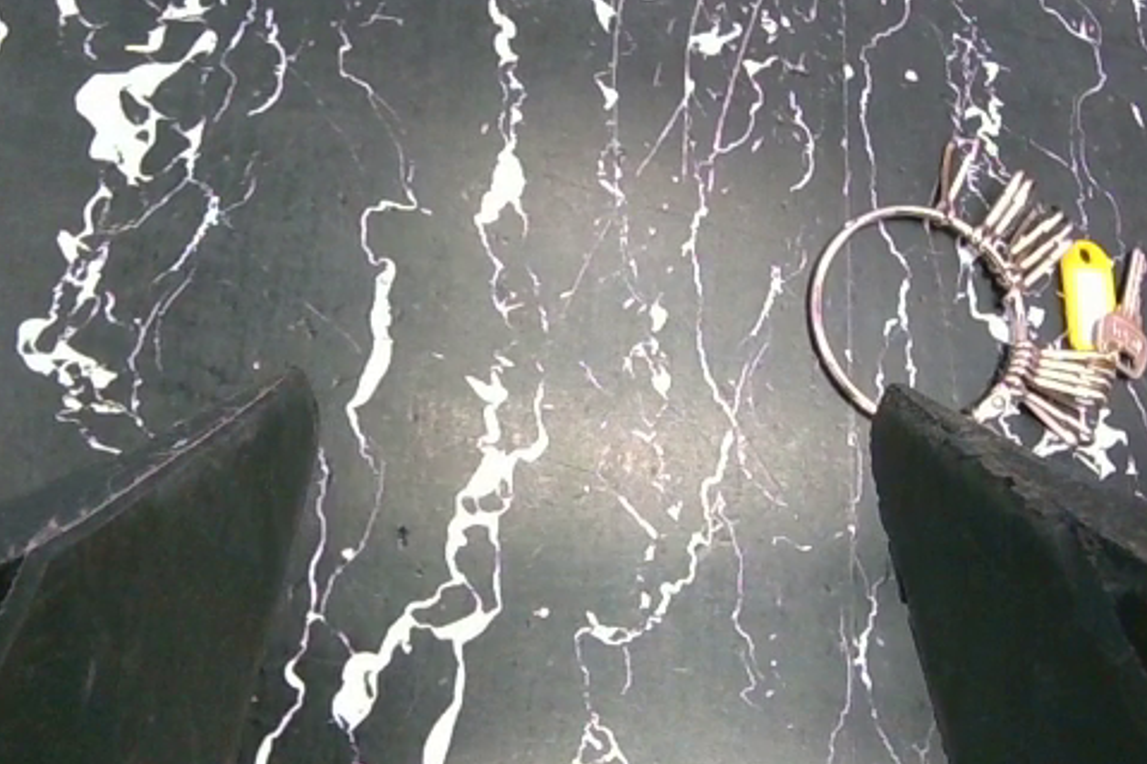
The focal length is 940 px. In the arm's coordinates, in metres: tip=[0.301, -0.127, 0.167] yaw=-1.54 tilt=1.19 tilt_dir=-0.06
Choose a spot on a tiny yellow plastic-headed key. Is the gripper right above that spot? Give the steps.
Tiny yellow plastic-headed key: at (1083, 267)
Going straight down, the gripper lands at: (488, 486)
Gap right in the picture ≈ 0.221 m
Gap up in the picture ≈ 0.087 m
Picture right, in the arm's axes = (cos(yaw), sin(yaw)) = (cos(-1.54), sin(-1.54)) = (0.031, -1.000)
Picture up, in the arm's axes = (-sin(yaw), cos(yaw)) = (1.000, 0.031)
Move = gap right · picture right + gap up · picture up = 0.221 · (0.031, -1.000) + 0.087 · (1.000, 0.031) = (0.094, -0.218) m
Target = tip + move = (0.301, -0.127) + (0.094, -0.218) = (0.395, -0.345) m
Length of the move = √(0.094² + (-0.218)²) = 0.237 m
Lined up (within 0.02 m)? 0.237 ≥ 0.02, so no
